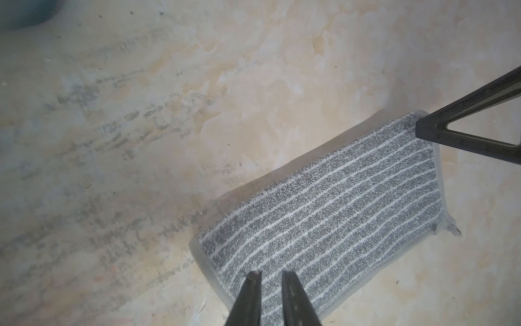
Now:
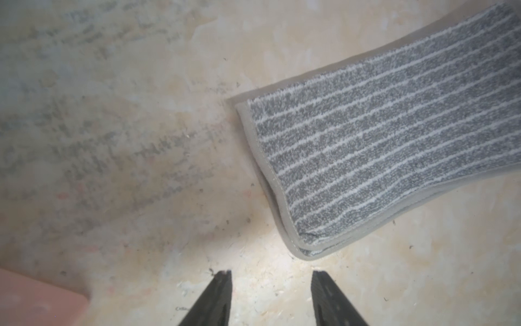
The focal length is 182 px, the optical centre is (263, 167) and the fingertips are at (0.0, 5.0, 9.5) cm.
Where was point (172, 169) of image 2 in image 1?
[190, 243]
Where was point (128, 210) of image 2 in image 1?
[154, 284]
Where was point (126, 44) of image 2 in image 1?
[147, 144]
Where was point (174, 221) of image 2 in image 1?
[193, 287]
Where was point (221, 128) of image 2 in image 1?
[229, 202]
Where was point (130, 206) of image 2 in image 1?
[156, 279]
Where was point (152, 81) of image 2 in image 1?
[169, 171]
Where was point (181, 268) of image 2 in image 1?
out of view
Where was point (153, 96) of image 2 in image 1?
[171, 184]
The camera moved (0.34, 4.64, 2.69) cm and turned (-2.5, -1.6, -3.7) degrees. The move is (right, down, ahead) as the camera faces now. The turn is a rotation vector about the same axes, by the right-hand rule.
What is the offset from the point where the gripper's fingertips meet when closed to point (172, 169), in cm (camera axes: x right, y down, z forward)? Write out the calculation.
Match in image 1: (190, 243)
Lens distortion: small, but non-square pixels can throw off triangulation
Depth ≈ 12.6 cm
Right of the camera = (x - centre x) * depth / focal length = (172 - 263) * 12.6 / 182 = -6.3 cm
Down from the camera = (y - centre y) * depth / focal length = (169 - 167) * 12.6 / 182 = 0.1 cm
Offset = (right, down, depth) - fingertips = (-6.3, 0.1, 12.6) - (0.0, 5.0, 9.5) = (-6.3, -4.9, 3.1) cm
Would closing now pinch that exact spot? no
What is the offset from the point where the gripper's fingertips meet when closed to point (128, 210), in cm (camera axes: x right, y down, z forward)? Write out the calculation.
Match in image 1: (154, 284)
Lens distortion: small, but non-square pixels can throw off triangulation
Depth ≈ 12.1 cm
Right of the camera ≈ -9.0 cm
Down from the camera ≈ 2.7 cm
Offset = (right, down, depth) - fingertips = (-9.0, 2.7, 12.1) - (0.0, 5.0, 9.5) = (-9.0, -2.3, 2.6) cm
Would closing now pinch that exact spot? no
